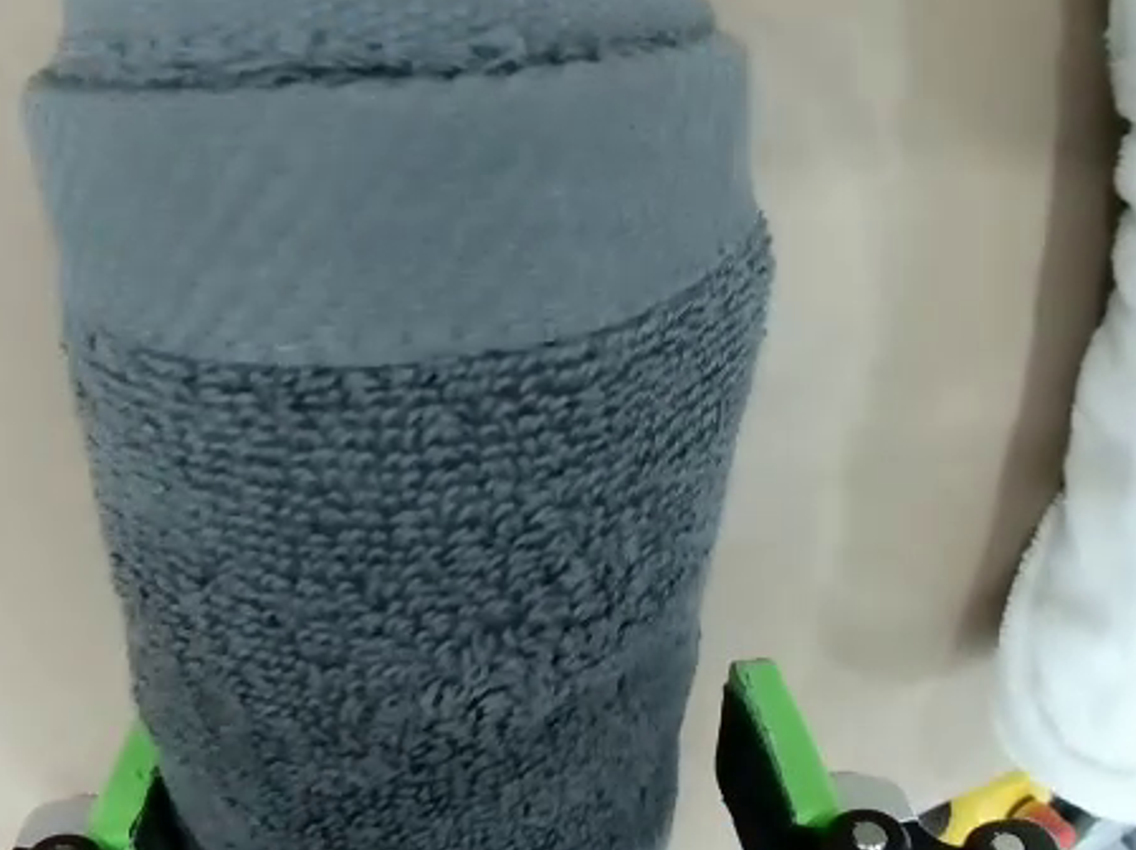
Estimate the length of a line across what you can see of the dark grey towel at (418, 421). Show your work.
Real size ≈ 6.5 cm
Opposite edges: (91, 467), (753, 375)
Apparent size = √((753 - 91)² + (467 - 375)²) = 668 px
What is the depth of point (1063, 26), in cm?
15.3
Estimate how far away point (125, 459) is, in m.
0.081
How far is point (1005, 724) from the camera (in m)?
0.205
